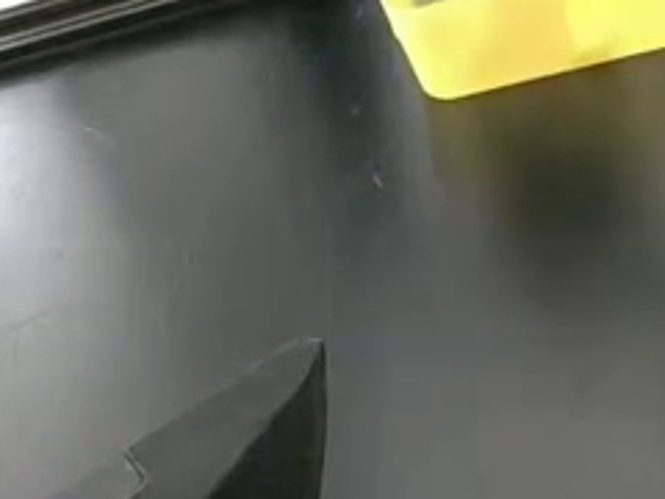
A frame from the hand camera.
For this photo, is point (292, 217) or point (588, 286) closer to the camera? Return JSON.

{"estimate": "point (588, 286)"}

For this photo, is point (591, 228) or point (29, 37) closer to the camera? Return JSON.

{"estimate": "point (591, 228)"}

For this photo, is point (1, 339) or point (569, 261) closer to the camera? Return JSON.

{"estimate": "point (569, 261)"}

